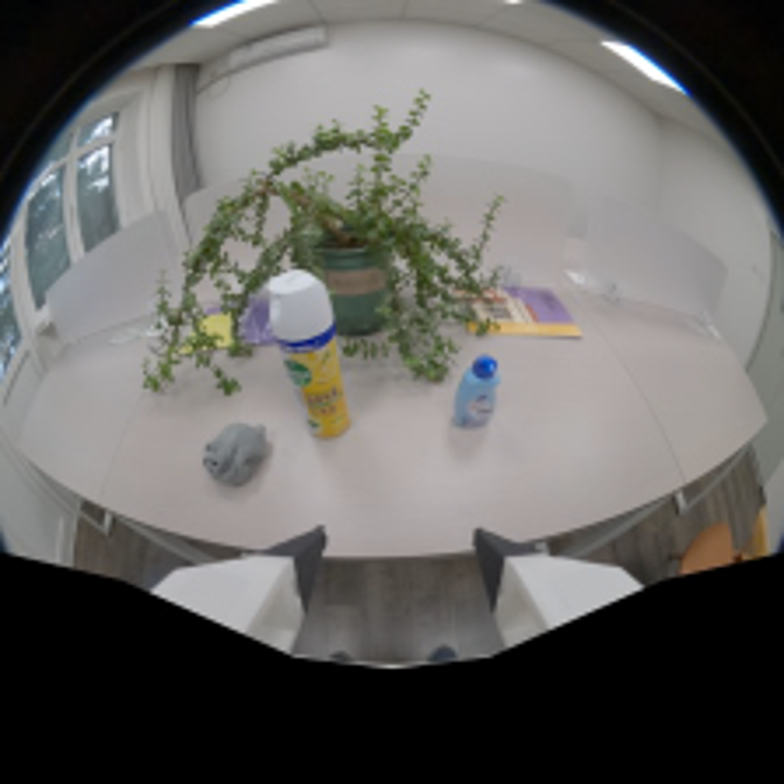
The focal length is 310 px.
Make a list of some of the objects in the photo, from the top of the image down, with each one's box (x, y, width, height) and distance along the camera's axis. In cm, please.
1. green potted plant: [144, 91, 356, 305], 43.1 cm
2. yellow spray can: [270, 270, 80, 168], 26.8 cm
3. purple and yellow book: [472, 287, 109, 49], 59.8 cm
4. blue plastic bottle: [455, 354, 45, 73], 34.7 cm
5. gray animal figurine: [203, 424, 63, 62], 33.7 cm

